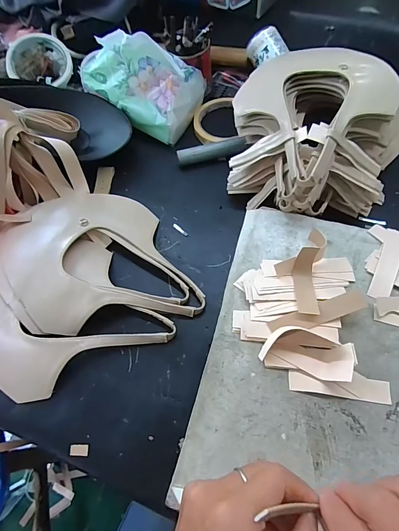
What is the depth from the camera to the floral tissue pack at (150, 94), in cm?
44.6
